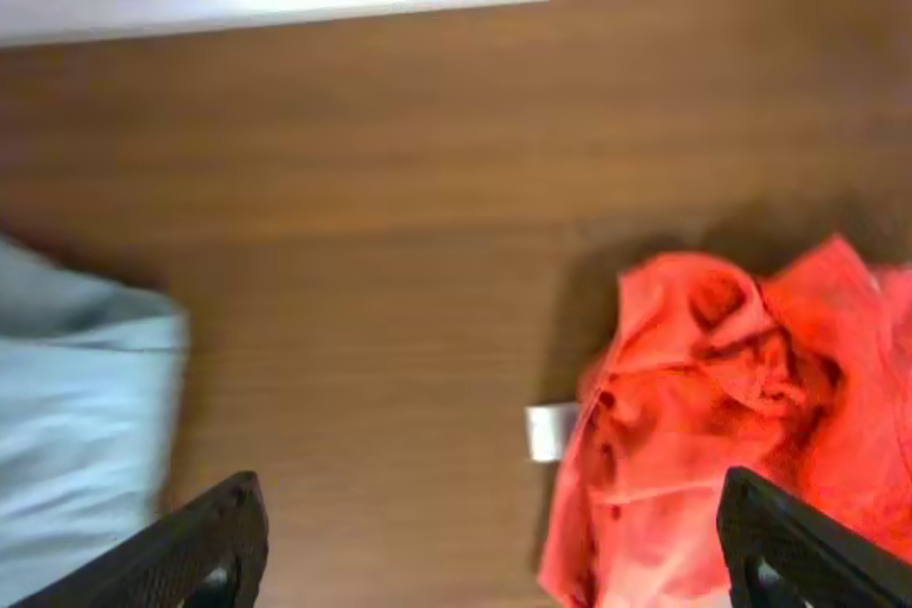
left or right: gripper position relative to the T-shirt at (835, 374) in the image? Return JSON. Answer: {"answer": "left"}
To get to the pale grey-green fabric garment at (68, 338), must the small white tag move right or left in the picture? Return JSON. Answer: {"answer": "left"}
